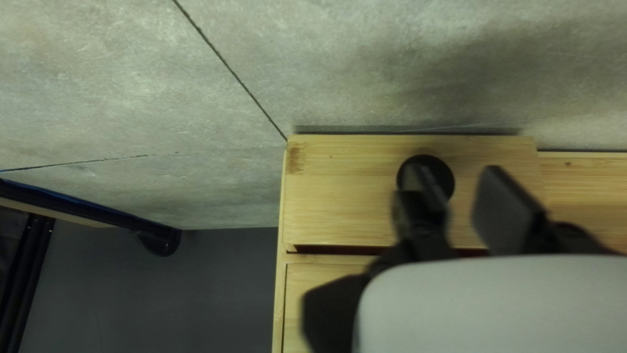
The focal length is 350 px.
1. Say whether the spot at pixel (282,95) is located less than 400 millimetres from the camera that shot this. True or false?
true
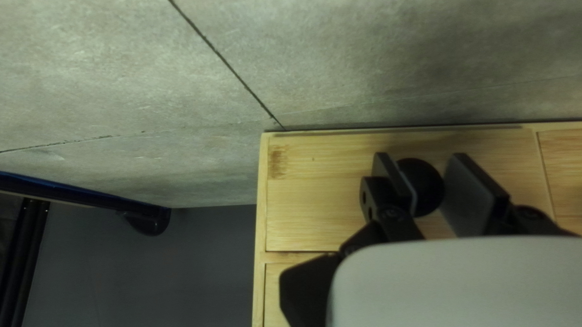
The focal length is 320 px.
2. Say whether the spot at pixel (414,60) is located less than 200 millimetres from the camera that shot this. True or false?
true
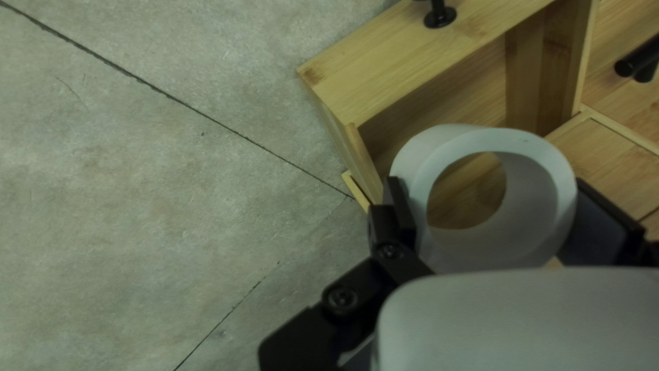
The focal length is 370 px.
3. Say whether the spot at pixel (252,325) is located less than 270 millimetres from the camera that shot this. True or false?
false
